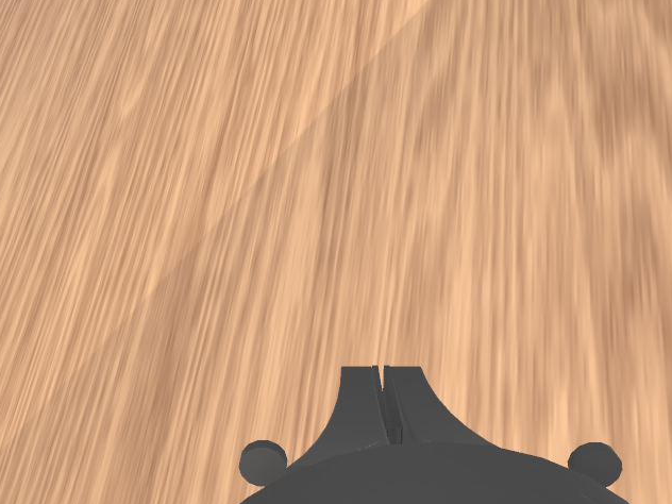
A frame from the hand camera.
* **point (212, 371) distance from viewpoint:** 20.3 cm.
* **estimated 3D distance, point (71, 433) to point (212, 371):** 6.7 cm.
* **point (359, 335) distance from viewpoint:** 18.8 cm.
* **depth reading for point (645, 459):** 14.6 cm.
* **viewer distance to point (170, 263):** 23.1 cm.
